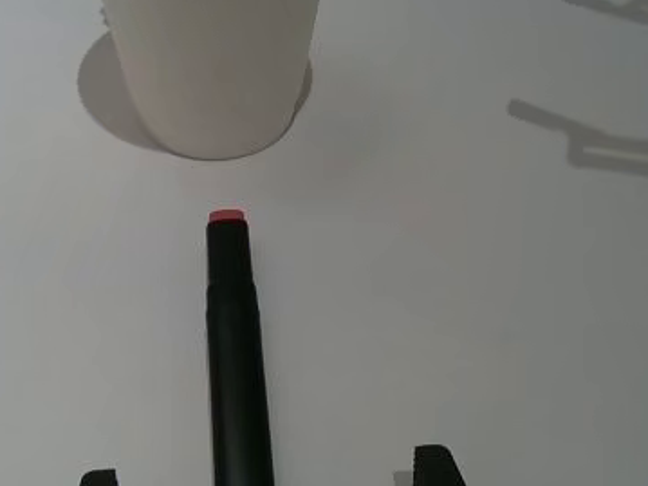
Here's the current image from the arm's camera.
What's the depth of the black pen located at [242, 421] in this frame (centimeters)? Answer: 18.7 centimeters
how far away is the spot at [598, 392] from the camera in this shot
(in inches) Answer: 8.6 inches
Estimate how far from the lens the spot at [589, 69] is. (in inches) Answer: 12.2 inches
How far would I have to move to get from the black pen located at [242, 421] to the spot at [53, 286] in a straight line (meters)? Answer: 0.079 meters
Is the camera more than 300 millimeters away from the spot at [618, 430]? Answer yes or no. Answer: no
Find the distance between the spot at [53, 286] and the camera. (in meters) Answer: 0.219 meters
